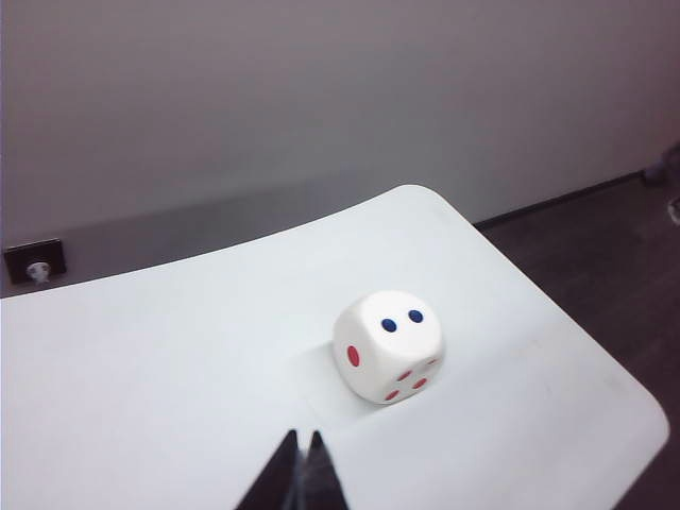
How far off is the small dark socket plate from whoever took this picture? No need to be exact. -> 865 mm
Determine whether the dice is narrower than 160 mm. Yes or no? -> yes
